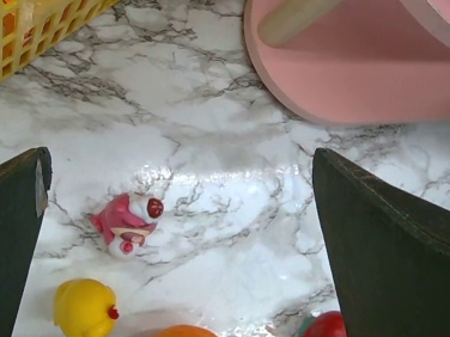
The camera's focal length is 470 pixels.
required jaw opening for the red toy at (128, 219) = 4 cm.
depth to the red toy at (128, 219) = 32 cm.
